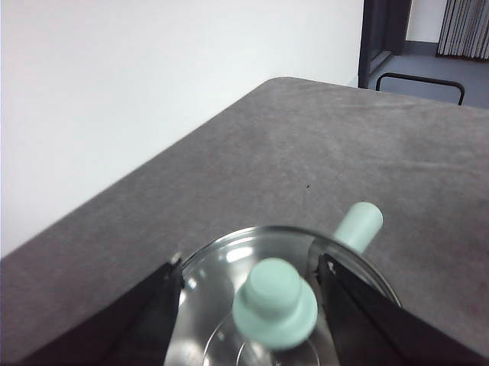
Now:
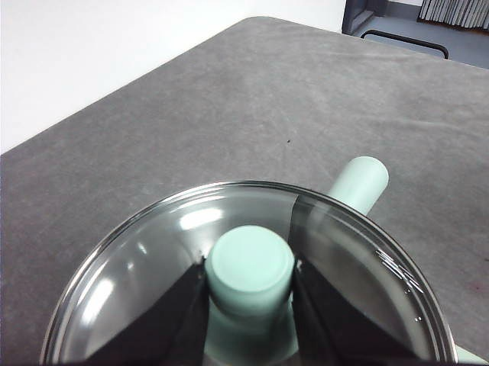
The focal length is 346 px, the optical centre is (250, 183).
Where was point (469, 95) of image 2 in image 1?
[471, 137]
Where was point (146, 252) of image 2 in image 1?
[204, 277]
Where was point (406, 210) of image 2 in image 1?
[411, 242]
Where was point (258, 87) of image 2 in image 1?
[280, 140]
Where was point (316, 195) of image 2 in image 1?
[322, 236]
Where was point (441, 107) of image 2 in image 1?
[444, 150]
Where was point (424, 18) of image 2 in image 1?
[442, 53]
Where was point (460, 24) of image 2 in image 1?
[479, 56]
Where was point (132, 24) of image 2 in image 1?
[175, 97]
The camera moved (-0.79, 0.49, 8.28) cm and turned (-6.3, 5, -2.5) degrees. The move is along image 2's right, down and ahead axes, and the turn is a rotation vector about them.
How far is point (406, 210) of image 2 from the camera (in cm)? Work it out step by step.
In image 1: (411, 242)
Lens distortion: small
Without the rotation = (411, 242) rotated by (6.3, -5, 2.5) degrees = (372, 208)
Disparity in x = 372 - 406 = -34 px
Pixels from centre = 372 - 250 = 122 px
Depth = (focal length × move right - pixels from centre × move ahead) / disparity = (346 × (-0.79) - 122 × 8.28) / (-34) = (-273.34 - 1010.16) / (-34) = -1283.5 / (-34) = 37.8 cm
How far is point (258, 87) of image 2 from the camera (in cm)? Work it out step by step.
In image 1: (280, 140)
Lens distortion: small
Without the rotation = (280, 140) rotated by (6.3, -5, 2.5) degrees = (253, 102)
Disparity in y = 102 - 87 = 15 px
Pixels from centre = 102 - 183 = -81 px
Depth = (focal length × move down - pixels from centre × move ahead) / disparity = (346 × 0.49 - (-81) × 8.28) / 15 = (169.54 - (-670.68)) / 15 = 840.22 / 15 = 56.0 cm
